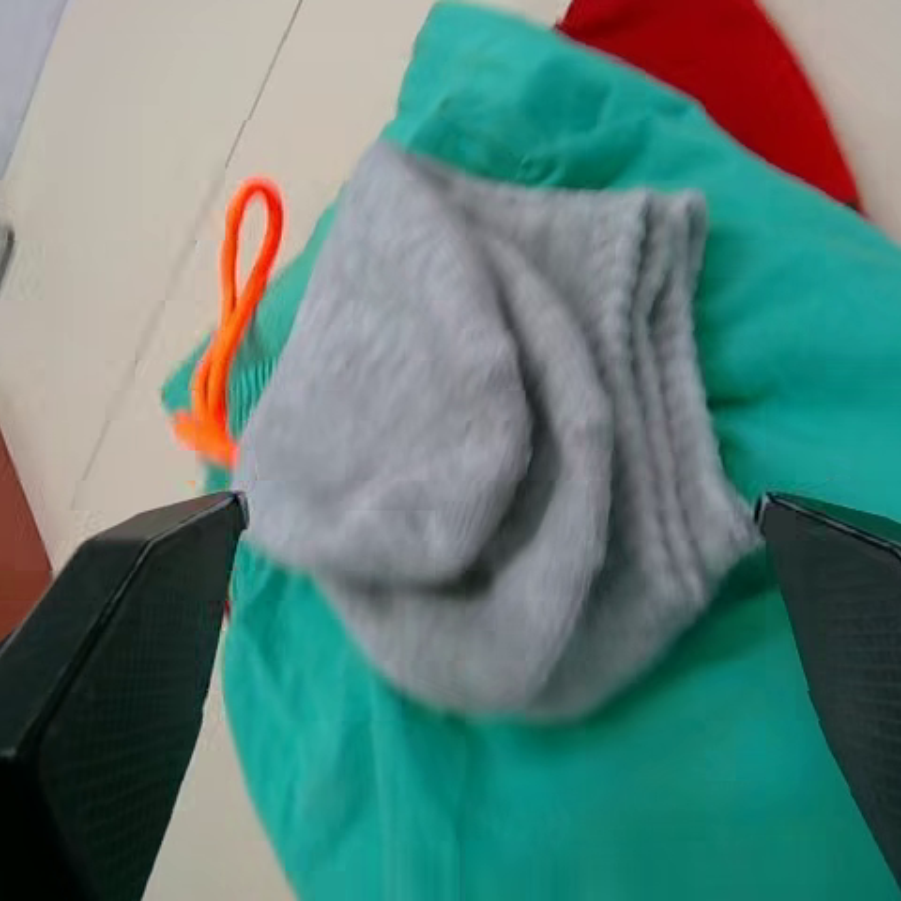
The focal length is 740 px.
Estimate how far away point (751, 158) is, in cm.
15.4
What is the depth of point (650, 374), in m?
0.12
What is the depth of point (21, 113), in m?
0.64
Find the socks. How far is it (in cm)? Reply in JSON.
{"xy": [485, 453], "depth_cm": 10.9}
